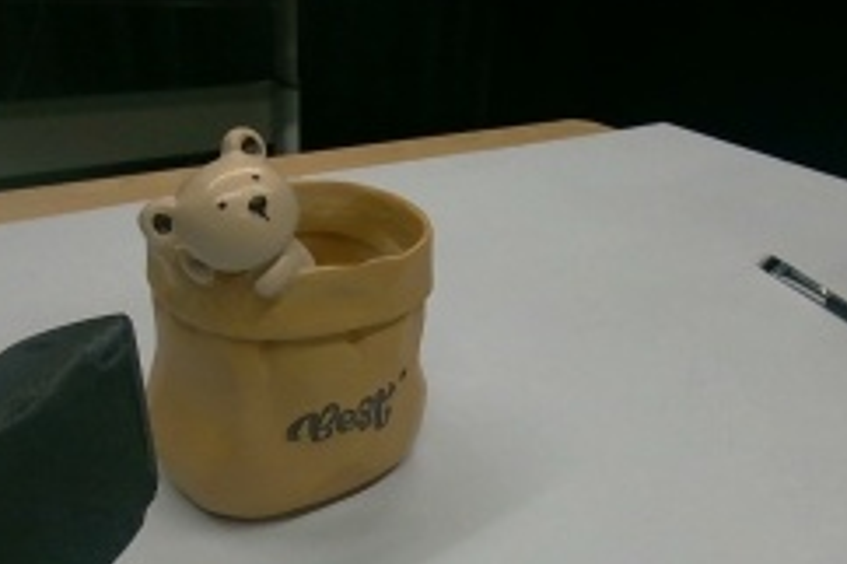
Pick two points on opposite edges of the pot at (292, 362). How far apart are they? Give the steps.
Physical size ≈ 7.3 cm
Edge pixels: (155, 329), (424, 313)
Size in pixels = √((424 - 155)² + (329 - 313)²) = 269 px
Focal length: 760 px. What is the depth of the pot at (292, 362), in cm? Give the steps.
Distance = focal length · physical size / size in pixels = 760 · 7.3 / 269 = 20.6 cm
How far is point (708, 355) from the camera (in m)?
0.334
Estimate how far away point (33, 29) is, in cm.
152.1
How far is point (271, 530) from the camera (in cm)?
21.4
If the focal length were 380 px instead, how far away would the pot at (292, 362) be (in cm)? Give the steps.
Distance = focal length · physical size / size in pixels = 380 · 7.3 / 269 = 10.3 cm
